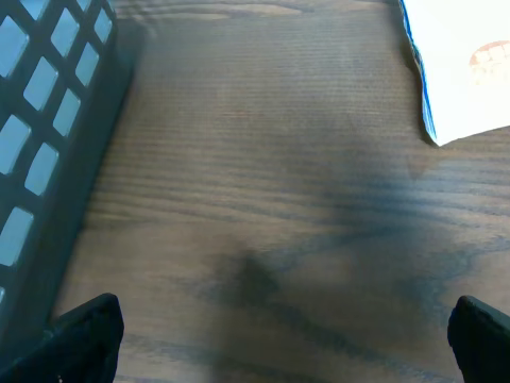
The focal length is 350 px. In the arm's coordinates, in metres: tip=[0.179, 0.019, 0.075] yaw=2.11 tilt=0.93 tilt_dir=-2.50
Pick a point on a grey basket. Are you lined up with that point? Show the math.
Grey basket: pixel (36, 72)
Spot straight below the gripper: (303, 337)
Offset right in the picture ≈ -0.119 m
Offset up in the picture ≈ 0.109 m
Picture right, in the arm's axes = (cos(yaw), sin(yaw)) = (cos(2.11), sin(2.11)) = (-0.513, 0.858)
Picture up, in the arm's axes = (-sin(yaw), cos(yaw)) = (-0.858, -0.513)
Move = offset right · picture right + offset up · picture up = -0.119 · (-0.513, 0.858) + 0.109 · (-0.858, -0.513) = (-0.032, -0.158) m
Goal = tip + move = (0.179, 0.019) + (-0.032, -0.158) = (0.147, -0.139) m
Length of the move = √((-0.032)² + (-0.158)²) = 0.161 m
Lined up (within 0.02 m)? 0.161 ≥ 0.02, so no
